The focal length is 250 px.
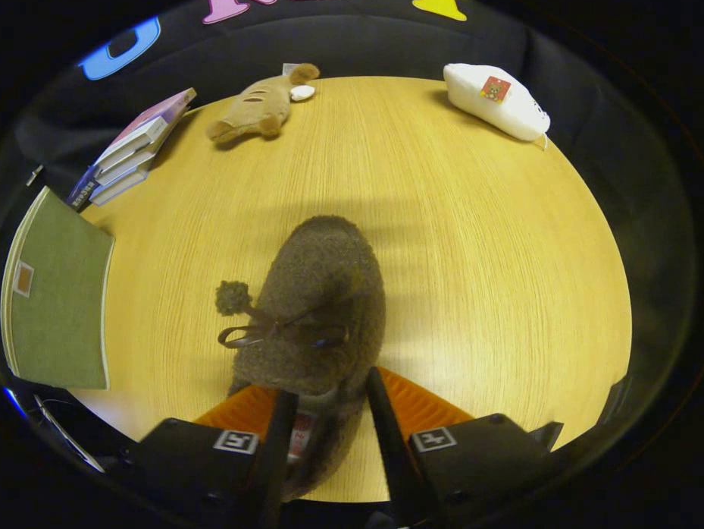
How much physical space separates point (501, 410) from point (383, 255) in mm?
192

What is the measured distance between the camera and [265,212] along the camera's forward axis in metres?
0.245

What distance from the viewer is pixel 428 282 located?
20.1 centimetres

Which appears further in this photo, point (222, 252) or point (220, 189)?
point (220, 189)

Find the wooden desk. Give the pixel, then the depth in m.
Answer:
(487,256), 0.207 m

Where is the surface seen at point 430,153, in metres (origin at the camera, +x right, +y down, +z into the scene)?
(0.098, -0.155, 0.267)

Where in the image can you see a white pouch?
(496, 101)

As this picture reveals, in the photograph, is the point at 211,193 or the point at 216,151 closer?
the point at 211,193

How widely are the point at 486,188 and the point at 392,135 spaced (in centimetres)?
14.4

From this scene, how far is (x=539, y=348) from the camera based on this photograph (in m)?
0.165

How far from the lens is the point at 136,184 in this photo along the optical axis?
31.5cm

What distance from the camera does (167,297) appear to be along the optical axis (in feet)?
0.708

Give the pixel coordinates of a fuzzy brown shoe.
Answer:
(317, 300)

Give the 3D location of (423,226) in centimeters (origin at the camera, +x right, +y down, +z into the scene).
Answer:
(6.7, -4.1, 22.4)

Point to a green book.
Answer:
[61,294]

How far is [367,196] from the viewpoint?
243mm

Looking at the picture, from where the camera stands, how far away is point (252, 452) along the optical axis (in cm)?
5.2

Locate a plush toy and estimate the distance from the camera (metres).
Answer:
(258, 108), 0.266 metres

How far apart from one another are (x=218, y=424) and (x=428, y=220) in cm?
23.5

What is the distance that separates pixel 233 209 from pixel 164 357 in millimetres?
203

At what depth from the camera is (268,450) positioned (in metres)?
0.057

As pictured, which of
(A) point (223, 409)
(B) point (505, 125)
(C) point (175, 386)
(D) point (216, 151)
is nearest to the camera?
(A) point (223, 409)
